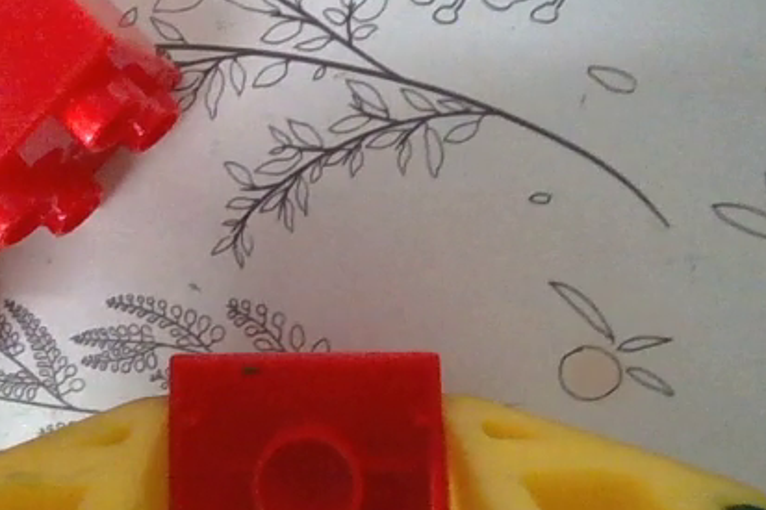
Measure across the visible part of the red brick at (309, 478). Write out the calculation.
Actual span ≈ 3.1 cm
Opposite edges: (169, 478), (446, 478)
Apparent span = 446 − 169 = 277 px
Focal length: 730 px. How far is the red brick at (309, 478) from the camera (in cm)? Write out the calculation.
Depth = focal length × actual span / apparent span = 730 × 3.1 / 277 = 8.2 cm
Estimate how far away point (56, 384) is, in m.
0.110
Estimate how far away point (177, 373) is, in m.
0.082
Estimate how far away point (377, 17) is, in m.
0.105
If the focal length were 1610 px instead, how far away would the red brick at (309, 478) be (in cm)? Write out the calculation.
Depth = focal length × actual span / apparent span = 1610 × 3.1 / 277 = 18.0 cm
